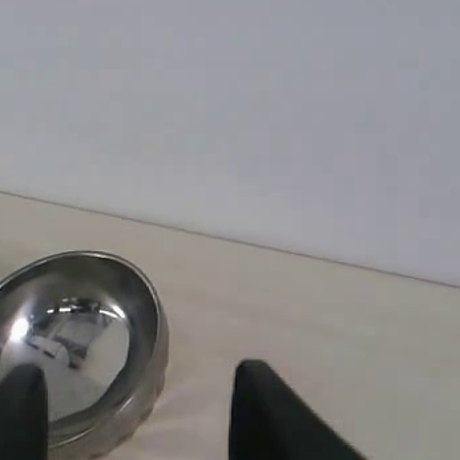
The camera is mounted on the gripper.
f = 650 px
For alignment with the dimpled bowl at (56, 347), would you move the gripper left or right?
left

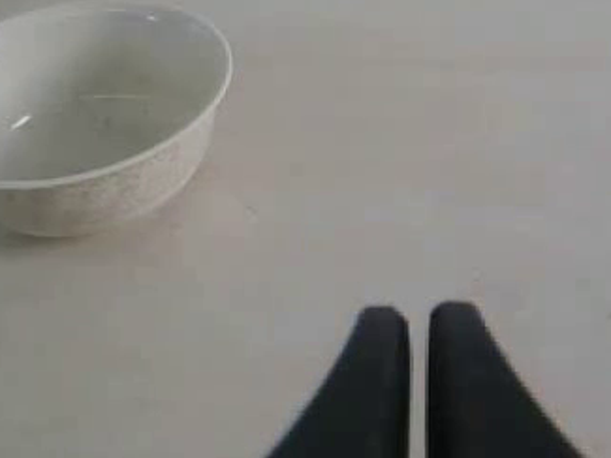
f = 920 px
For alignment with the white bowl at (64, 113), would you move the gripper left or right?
left

